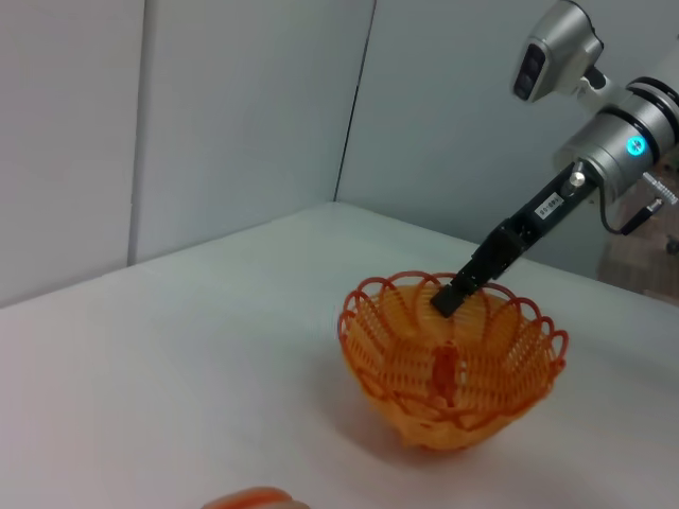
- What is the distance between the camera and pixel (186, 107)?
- Roughly 21.4 inches.
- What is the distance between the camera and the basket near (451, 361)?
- Roughly 16.7 inches.
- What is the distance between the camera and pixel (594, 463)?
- Roughly 15.9 inches.
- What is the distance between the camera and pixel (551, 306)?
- Roughly 25.9 inches.
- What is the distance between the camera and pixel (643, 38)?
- Roughly 27.8 inches.
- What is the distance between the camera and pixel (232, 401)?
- Roughly 15.5 inches.
